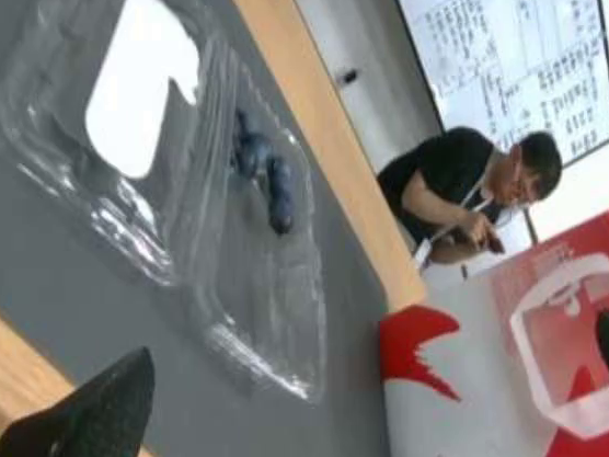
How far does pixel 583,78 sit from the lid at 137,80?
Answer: 310.6 centimeters.
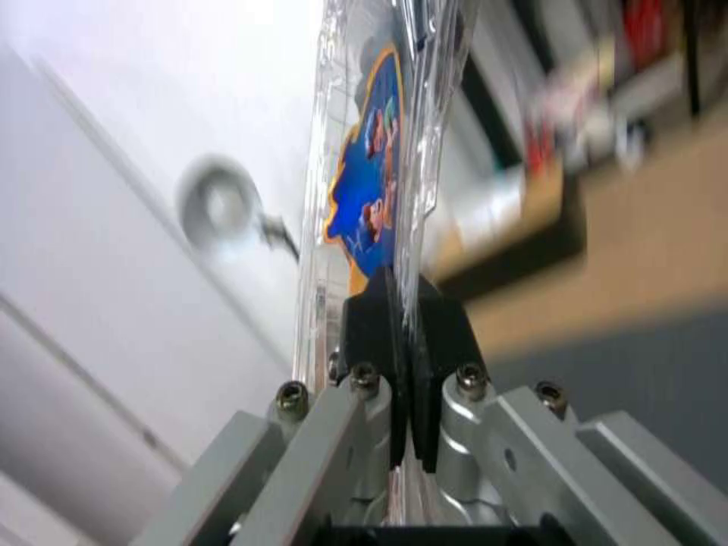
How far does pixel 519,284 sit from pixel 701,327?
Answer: 22.9 centimeters.
